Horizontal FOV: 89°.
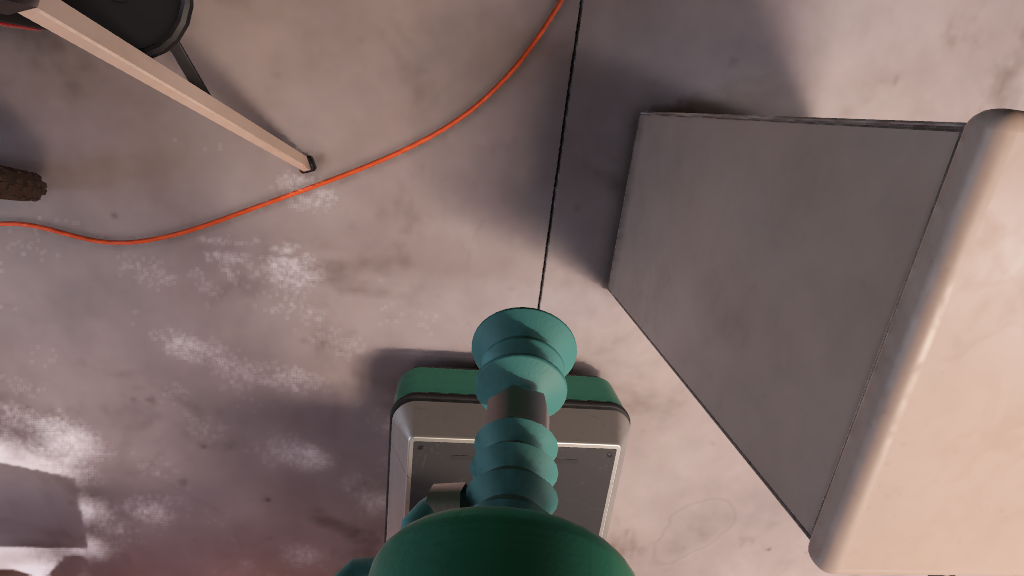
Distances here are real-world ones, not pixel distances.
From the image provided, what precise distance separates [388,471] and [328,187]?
0.582 metres

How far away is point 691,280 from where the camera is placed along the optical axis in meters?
0.769

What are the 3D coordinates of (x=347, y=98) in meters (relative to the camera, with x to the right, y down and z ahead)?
(-0.310, -0.357, 0.985)

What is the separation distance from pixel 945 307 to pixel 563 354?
401mm

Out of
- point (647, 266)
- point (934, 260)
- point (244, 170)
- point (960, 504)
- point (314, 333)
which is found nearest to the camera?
point (934, 260)

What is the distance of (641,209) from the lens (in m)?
0.993

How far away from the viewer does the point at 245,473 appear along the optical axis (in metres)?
1.230

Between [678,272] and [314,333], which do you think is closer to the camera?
[678,272]

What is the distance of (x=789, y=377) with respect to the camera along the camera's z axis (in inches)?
21.21

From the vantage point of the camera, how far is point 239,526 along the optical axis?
1.277 m

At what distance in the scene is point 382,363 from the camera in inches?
46.11

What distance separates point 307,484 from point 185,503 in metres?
0.287

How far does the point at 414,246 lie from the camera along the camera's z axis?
1.090 meters

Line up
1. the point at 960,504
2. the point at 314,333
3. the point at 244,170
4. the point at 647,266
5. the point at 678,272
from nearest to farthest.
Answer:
the point at 960,504 → the point at 678,272 → the point at 647,266 → the point at 244,170 → the point at 314,333

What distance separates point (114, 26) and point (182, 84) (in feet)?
0.253

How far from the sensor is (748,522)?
4.701ft

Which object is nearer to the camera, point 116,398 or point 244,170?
point 244,170

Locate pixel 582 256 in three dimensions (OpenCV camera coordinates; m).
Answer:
(0.153, -0.068, 1.133)

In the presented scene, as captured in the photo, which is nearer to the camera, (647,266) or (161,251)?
(647,266)

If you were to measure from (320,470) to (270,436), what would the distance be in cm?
14.3

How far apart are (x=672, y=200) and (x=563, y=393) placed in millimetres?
804

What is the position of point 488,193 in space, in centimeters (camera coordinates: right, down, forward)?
(-4.8, -19.3, 106.9)

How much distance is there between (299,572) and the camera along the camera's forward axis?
1.341m
